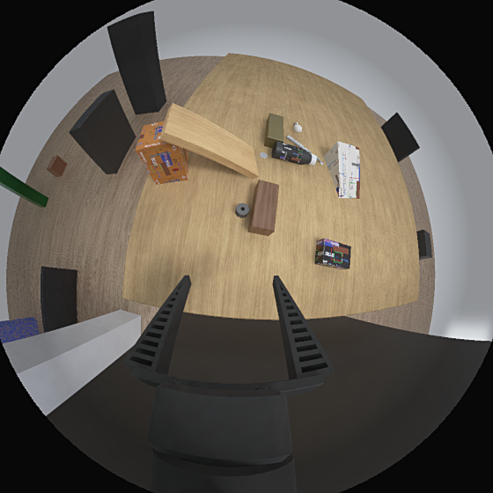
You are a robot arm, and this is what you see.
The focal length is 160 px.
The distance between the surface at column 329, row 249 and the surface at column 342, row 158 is 10.0 inches.
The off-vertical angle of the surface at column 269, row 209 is 90 deg.
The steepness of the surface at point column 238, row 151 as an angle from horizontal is 40 deg.
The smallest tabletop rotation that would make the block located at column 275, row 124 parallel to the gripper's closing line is 82 deg.
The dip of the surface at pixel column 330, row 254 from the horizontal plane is 0 deg.
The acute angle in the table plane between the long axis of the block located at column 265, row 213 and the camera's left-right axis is 81 deg.
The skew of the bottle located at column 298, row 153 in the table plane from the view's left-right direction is 4 deg.
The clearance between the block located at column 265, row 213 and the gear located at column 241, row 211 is 0.2 inches.
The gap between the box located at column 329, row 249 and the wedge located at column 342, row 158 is 5.3 inches.
